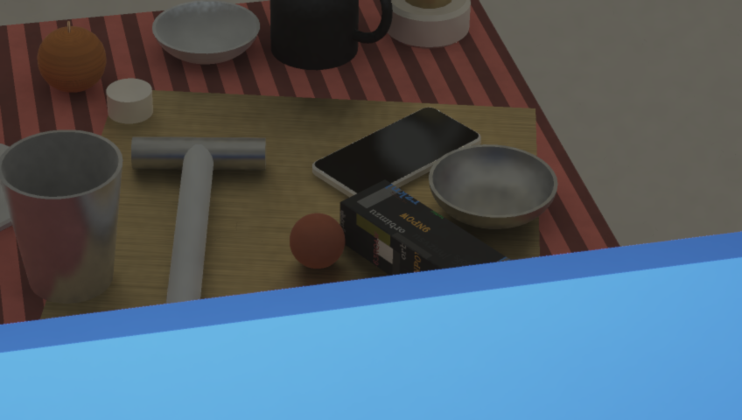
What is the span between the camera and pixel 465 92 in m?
1.600

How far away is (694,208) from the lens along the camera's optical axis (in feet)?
9.754

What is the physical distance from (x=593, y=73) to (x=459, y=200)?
191.5 cm

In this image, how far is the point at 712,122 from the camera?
3193mm

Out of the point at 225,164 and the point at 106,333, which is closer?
the point at 106,333

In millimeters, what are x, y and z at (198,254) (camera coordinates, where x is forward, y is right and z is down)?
(1359, -131, 34)

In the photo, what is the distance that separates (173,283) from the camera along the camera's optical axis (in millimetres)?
1327

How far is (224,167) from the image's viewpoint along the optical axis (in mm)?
1481

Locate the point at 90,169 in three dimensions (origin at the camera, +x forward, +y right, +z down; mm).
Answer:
(1353, -212, -31)

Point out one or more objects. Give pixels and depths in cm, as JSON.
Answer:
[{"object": "cup", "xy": [64, 226], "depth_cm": 128.9}]

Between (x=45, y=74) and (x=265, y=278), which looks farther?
(x=45, y=74)

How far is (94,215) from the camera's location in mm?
1296

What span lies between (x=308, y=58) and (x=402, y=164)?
0.599 ft

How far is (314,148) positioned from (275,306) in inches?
27.40

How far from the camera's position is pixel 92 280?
1.336m

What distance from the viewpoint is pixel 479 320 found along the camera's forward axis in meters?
0.855

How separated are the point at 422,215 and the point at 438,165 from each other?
90 millimetres

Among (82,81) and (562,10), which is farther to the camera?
(562,10)
